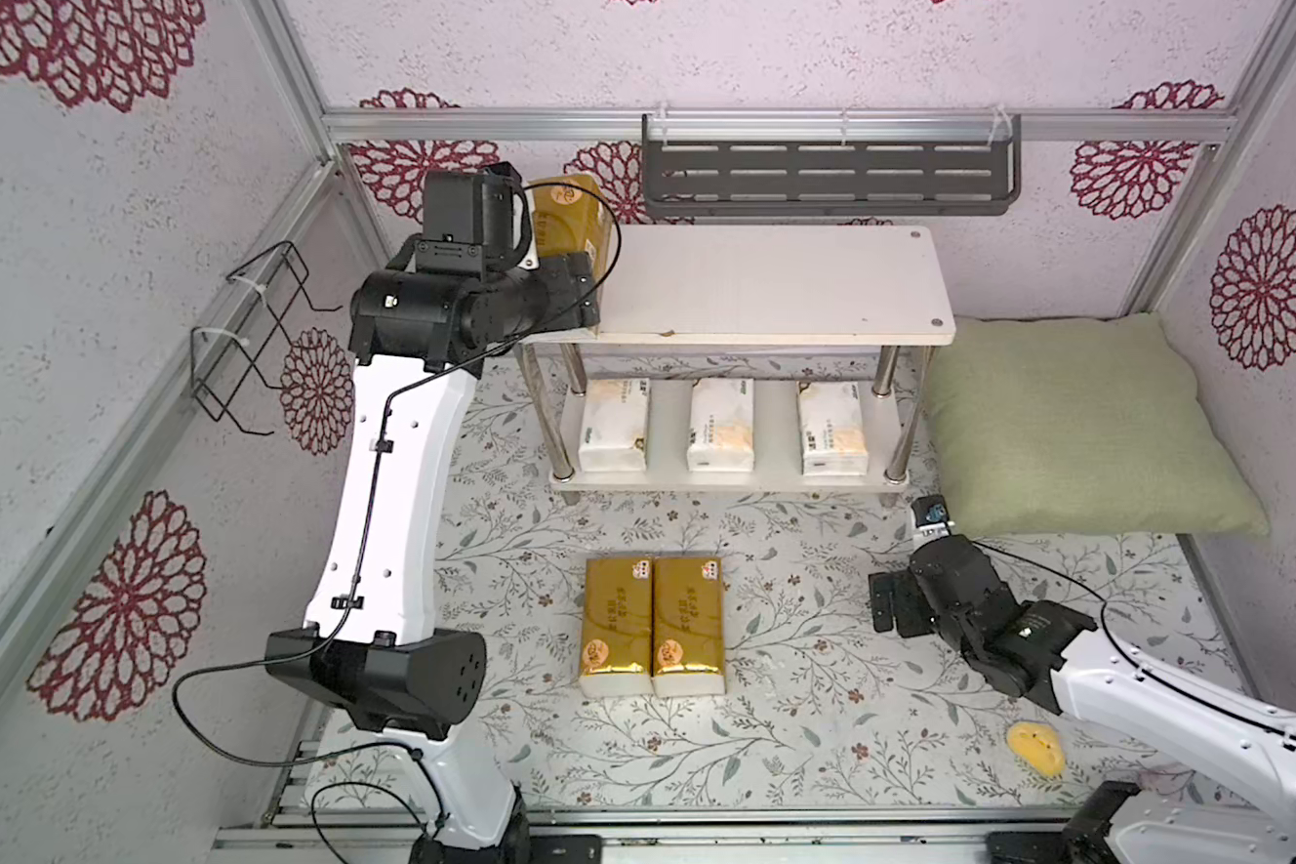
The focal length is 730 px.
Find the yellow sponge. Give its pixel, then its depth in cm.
(1039, 745), 81.9 cm
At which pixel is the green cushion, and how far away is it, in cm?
(1036, 427), 98.4 cm
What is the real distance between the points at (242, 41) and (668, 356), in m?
0.692
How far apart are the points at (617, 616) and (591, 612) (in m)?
0.037
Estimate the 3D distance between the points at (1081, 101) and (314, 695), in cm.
106.3
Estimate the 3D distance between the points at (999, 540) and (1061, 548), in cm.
8.3
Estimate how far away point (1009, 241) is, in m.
1.127
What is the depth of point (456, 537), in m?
1.024
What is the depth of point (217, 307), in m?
0.776
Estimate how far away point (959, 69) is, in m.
0.922
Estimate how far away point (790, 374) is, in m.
1.224
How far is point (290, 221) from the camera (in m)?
0.883
